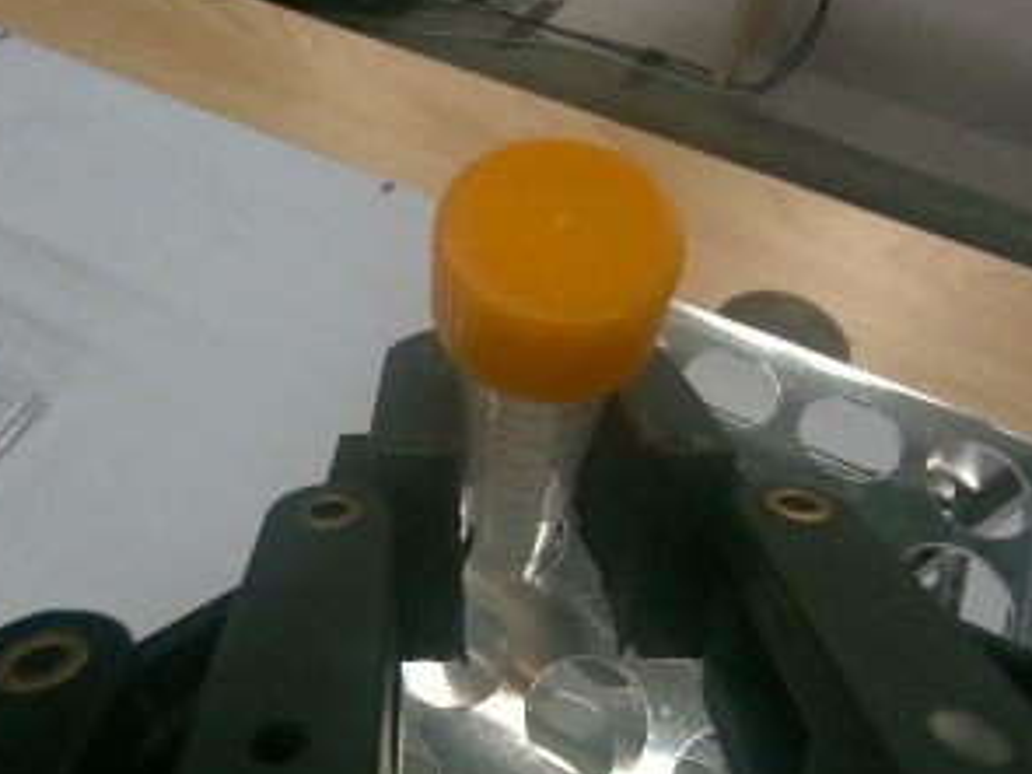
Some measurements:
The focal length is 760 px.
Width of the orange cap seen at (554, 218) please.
1.8 cm
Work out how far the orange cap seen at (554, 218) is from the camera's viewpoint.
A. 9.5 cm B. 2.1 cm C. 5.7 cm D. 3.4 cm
C
